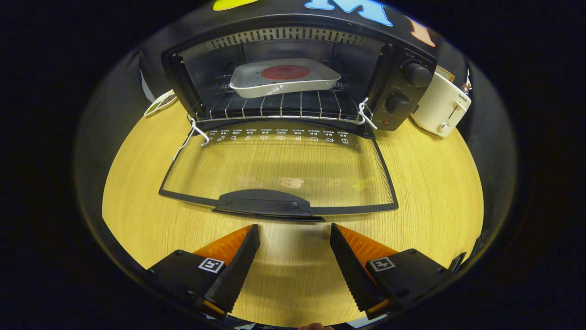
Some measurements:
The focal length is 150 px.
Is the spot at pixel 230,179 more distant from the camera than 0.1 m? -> Yes.
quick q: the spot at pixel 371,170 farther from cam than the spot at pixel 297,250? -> Yes.
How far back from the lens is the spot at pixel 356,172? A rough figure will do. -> 0.18 m.
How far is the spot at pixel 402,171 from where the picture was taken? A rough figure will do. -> The camera is 0.18 m from the spot at pixel 402,171.
